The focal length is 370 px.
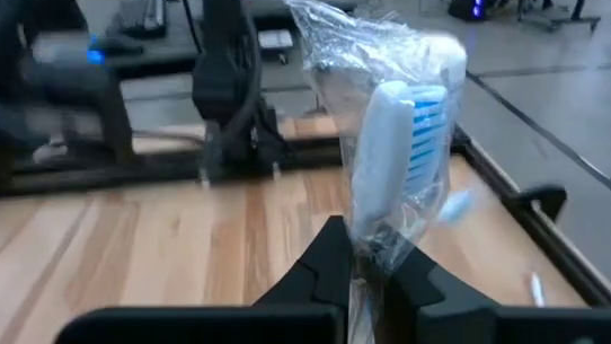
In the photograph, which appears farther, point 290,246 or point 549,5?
point 549,5

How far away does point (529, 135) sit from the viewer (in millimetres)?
2339

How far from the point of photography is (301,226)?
48.8 cm

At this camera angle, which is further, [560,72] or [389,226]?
[560,72]

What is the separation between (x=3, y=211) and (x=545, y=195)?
75.3 centimetres

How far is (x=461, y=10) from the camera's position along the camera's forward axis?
449.2 centimetres

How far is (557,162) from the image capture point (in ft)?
6.826

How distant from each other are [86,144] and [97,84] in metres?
0.042

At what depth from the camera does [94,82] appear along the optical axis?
164 mm

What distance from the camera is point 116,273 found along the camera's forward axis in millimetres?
435

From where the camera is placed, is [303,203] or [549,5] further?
[549,5]

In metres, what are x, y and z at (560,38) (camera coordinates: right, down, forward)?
(2.933, -1.527, 4.020)

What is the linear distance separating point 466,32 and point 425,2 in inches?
35.91

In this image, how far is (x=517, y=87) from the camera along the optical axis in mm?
2977

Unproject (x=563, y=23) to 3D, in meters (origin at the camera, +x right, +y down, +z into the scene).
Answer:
(3.300, -1.905, 4.479)

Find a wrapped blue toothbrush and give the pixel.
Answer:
[404,133]

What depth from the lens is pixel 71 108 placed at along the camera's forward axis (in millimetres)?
172

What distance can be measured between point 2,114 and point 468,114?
2816 millimetres
